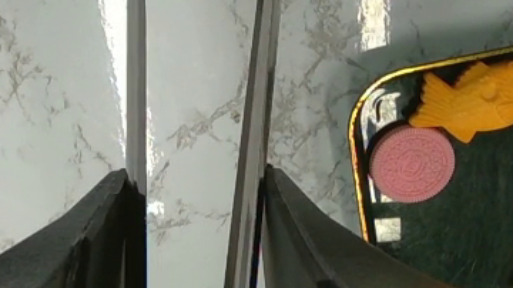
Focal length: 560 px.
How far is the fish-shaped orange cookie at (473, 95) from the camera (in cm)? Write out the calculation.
Physical size ≈ 3.2 cm
Edges: (468, 69), (480, 130)
Apparent size = √((480 - 468)² + (130 - 69)²) = 62 px
Distance = focal length × physical size / apparent size = 560 × 3.2 / 62 = 28.9 cm
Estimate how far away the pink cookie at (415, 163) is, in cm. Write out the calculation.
Physical size ≈ 4.4 cm
Edges: (371, 163), (453, 163)
Apparent size = 453 - 371 = 82 px
Distance = focal length × physical size / apparent size = 560 × 4.4 / 82 = 30.0 cm
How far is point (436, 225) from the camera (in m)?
0.317
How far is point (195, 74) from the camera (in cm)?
29.6
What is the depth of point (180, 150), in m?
0.310
